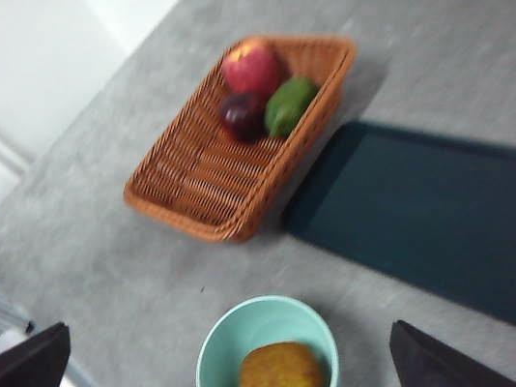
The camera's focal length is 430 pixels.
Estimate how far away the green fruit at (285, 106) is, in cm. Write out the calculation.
True span: about 7.6 cm
Edges: (268, 135), (304, 77)
Span in pixels = sqrt((304 - 268)^2 + (135 - 77)^2) = 68 px
Distance from the camera = focal length * true span / span in pixels = 430 * 7.6 / 68 = 48.1 cm
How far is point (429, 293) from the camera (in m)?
0.374
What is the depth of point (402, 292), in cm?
38.4
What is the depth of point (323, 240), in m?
0.442
